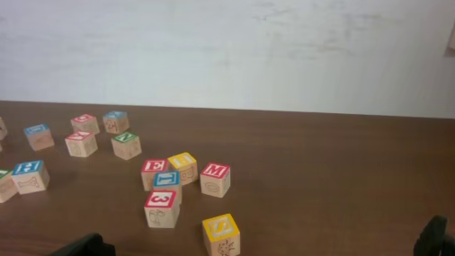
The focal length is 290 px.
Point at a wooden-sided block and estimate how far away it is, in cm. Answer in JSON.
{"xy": [214, 177], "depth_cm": 36.5}
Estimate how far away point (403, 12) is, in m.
0.517
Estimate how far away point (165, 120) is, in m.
0.577
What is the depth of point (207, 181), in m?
0.373
